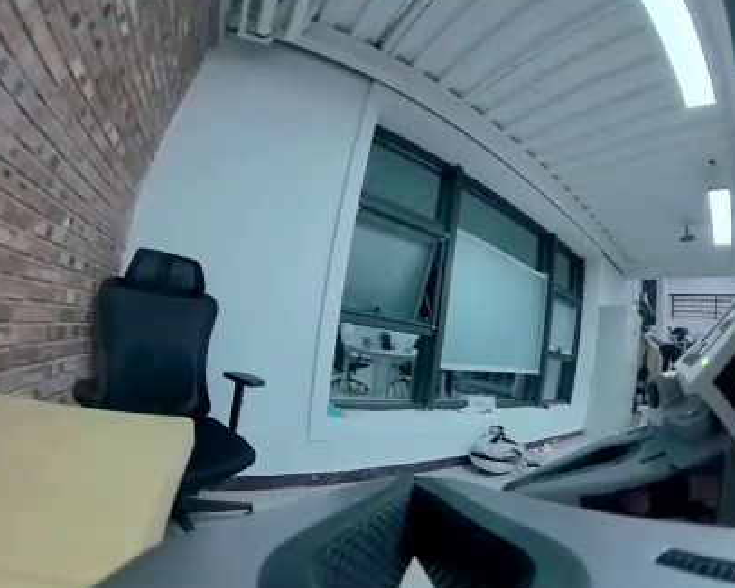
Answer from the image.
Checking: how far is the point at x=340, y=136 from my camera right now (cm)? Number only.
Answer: 165.7
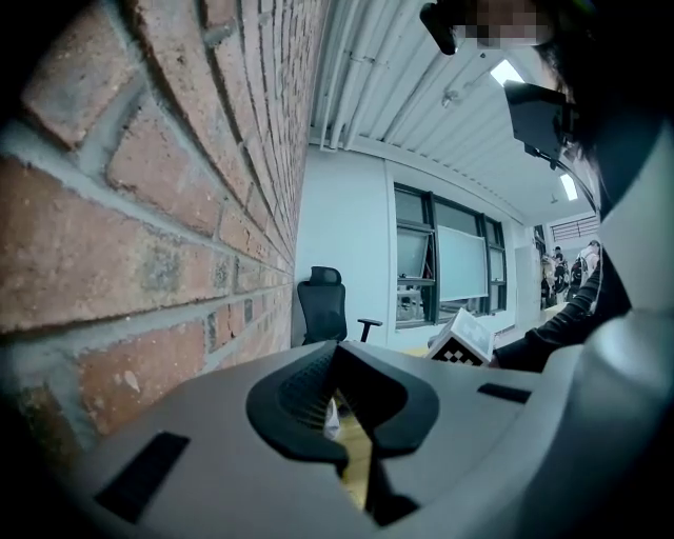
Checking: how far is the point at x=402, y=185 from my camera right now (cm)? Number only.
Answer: 230.0
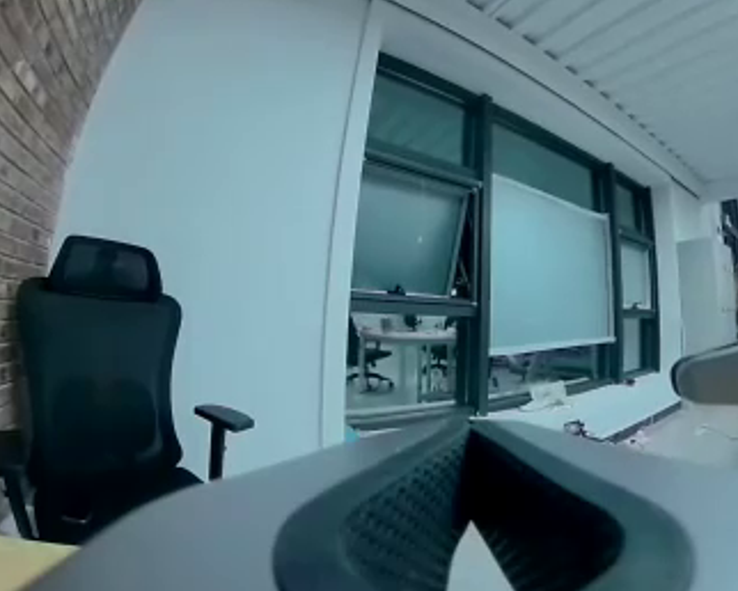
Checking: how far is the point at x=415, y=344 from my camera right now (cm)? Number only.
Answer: 206.4
